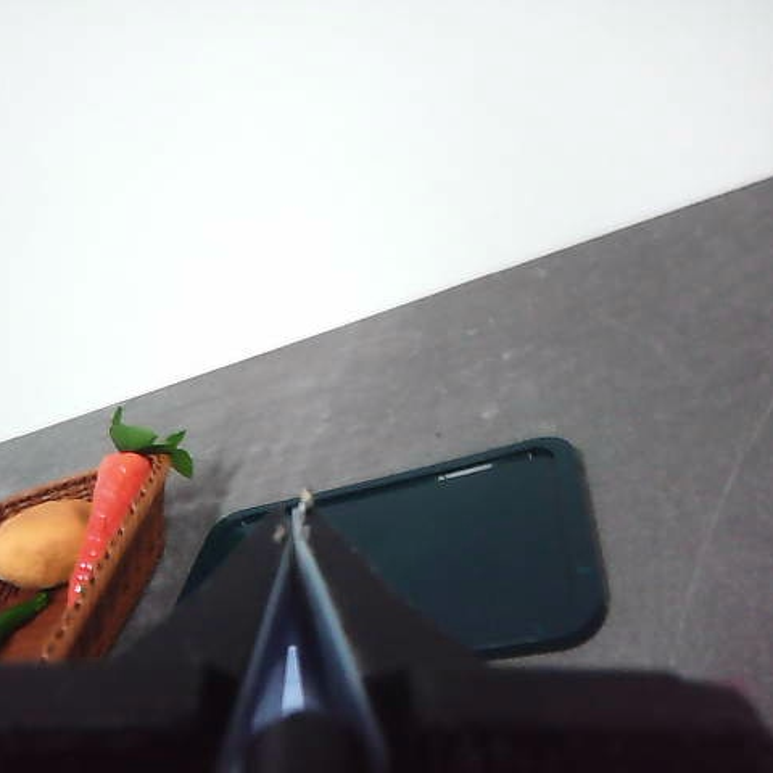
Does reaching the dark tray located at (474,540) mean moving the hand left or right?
right
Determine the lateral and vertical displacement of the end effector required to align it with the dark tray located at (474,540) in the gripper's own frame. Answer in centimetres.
10.5cm right, 16.5cm down
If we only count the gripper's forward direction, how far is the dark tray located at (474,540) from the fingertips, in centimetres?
25.6cm
